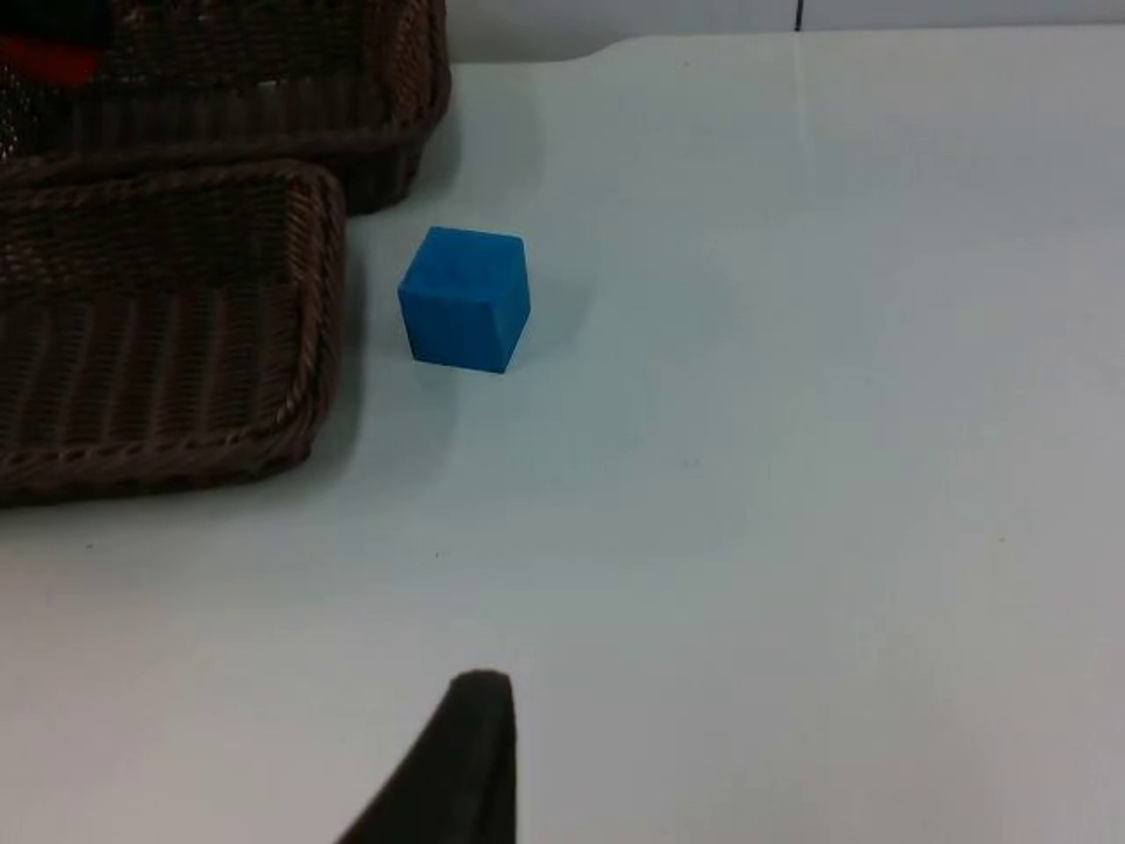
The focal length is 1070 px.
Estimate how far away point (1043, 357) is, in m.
0.52
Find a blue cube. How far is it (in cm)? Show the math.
Position in the image: (463, 291)
Edge pixels: (455, 364), (474, 232)
Size in pixels = √((474 - 455)² + (364 - 232)²) = 133 px
Actual size ≈ 6.6 cm
Depth = focal length × actual size / size in pixels = 1070 × 6.6 / 133 = 53.1 cm
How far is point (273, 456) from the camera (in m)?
0.45
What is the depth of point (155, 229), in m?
0.56
